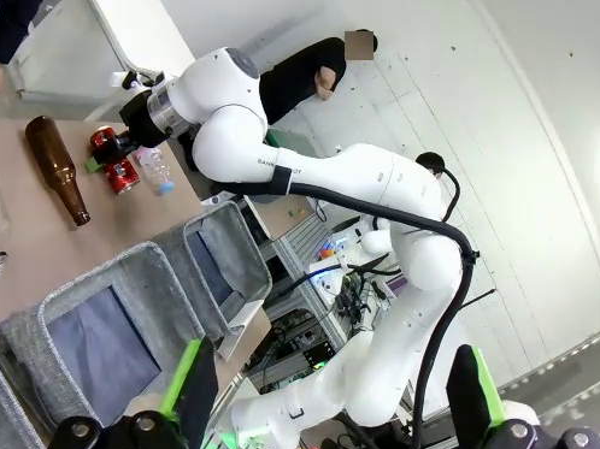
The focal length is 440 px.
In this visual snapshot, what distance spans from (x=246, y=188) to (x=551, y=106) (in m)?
3.010

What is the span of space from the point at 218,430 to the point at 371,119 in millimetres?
2756

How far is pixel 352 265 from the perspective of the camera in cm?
211.9

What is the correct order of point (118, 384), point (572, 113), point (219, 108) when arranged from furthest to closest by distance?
point (572, 113) → point (219, 108) → point (118, 384)

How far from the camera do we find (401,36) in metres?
3.071

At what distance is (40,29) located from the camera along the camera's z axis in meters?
1.596

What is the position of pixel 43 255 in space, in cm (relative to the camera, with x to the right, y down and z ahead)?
(-36.9, 4.1, 55.5)

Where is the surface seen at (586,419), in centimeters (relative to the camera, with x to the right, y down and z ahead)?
(207.1, 138.2, 244.7)

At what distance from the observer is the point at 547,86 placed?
106.32 inches

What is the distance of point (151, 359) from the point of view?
25.53 inches

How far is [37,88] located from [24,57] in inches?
6.71

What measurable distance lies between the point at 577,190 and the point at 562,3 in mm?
1514

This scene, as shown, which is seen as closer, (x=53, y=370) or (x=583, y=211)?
(x=53, y=370)

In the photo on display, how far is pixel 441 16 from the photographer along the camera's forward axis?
2.981 metres

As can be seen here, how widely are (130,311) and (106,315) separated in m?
0.049

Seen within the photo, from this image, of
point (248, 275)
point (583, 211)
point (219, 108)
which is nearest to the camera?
point (219, 108)

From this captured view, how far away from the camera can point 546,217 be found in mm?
3055

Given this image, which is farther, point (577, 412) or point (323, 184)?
point (577, 412)

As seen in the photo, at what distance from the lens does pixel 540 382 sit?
3.080 metres

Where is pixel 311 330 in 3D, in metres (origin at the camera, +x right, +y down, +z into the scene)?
(0.057, 0.530, 2.144)

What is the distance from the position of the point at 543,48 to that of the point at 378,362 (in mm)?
2716

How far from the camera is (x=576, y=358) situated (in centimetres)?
308.1

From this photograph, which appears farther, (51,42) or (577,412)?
(577,412)
